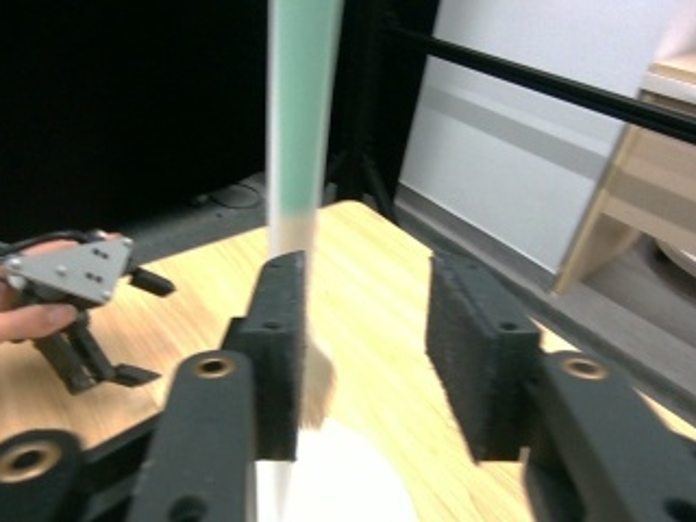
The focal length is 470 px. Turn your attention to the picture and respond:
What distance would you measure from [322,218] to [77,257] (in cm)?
41.3

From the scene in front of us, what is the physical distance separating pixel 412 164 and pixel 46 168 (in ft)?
4.198

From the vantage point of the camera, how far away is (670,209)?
50.40 inches

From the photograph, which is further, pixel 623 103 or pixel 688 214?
pixel 688 214

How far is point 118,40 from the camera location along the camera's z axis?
1309 mm

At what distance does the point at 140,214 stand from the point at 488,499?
1.564m

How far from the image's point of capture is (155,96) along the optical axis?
1.465 metres

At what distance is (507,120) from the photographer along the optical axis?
1.530 m

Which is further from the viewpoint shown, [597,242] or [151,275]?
[597,242]

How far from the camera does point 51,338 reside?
1.136 feet

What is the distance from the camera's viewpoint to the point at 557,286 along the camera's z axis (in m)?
1.584

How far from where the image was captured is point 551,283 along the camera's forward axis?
1.593 m

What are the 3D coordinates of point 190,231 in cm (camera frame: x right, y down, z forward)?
(-59.7, -11.1, 175.6)

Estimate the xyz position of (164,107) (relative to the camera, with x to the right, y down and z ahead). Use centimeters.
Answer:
(-59.8, -49.8, 150.3)

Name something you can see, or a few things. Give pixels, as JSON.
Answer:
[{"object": "blurred green handle", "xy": [303, 120]}]

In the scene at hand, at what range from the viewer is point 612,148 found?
1320 millimetres

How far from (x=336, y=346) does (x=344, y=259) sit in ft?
0.512

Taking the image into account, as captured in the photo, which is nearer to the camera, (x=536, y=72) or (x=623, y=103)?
(x=623, y=103)
